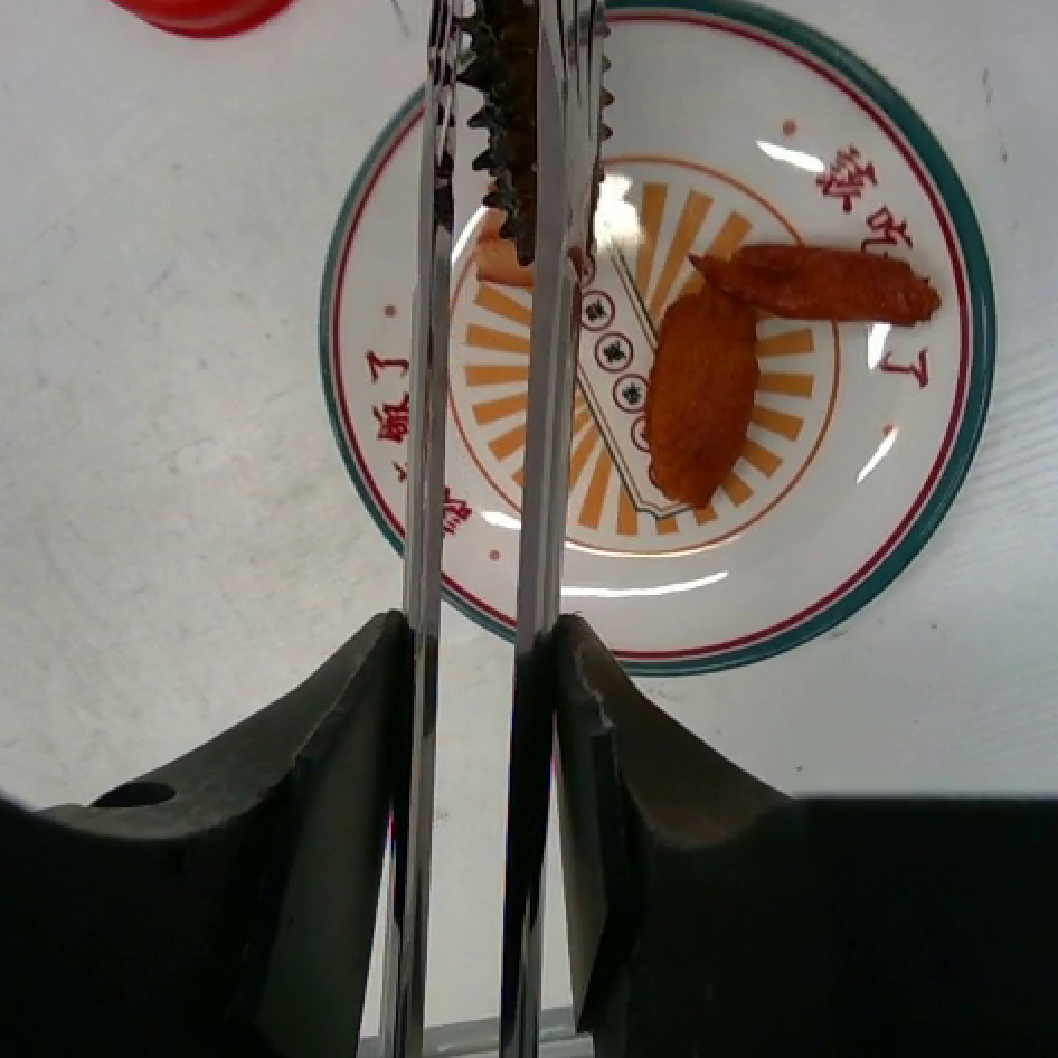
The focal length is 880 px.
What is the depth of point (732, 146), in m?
0.243
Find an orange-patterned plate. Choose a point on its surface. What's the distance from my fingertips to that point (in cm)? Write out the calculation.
Where the fingertips would meet: pixel (480, 632), depth: about 14.9 cm
Orange-patterned plate: pixel (920, 499), depth: about 24.9 cm
Forward = object depth - fingertip depth = 24.9 - 14.9 = 10.0 cm
Right of the fingertips: about 12.2 cm
Down from the fingertips: about -2.6 cm
Total distance = sqrt(forward^2 + right^2 + down^2) = sqrt(10.0^2 + 12.2^2 + (-2.6)^2) = 16.0 cm
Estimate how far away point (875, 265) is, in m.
0.230
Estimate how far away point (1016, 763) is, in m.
0.287
